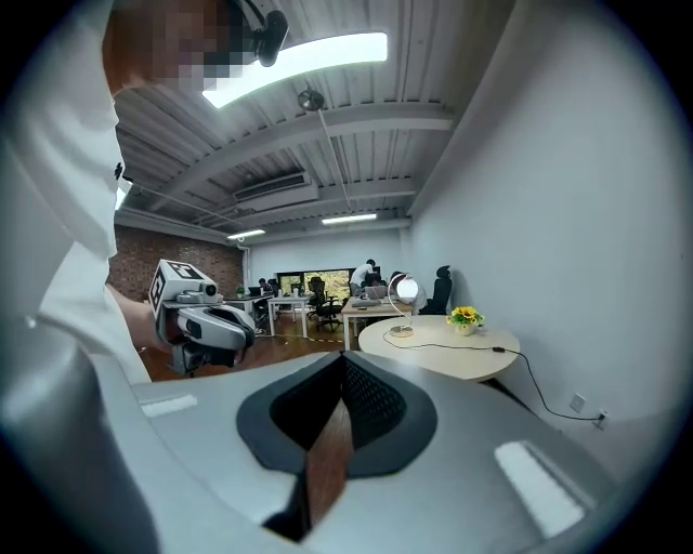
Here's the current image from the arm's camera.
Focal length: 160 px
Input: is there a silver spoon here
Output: No.
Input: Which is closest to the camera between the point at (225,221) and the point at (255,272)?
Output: The point at (225,221).
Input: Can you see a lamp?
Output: Yes.
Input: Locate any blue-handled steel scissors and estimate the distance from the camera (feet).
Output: Blue-handled steel scissors not visible.
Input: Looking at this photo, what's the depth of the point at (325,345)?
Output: Roughly 7.1 ft.
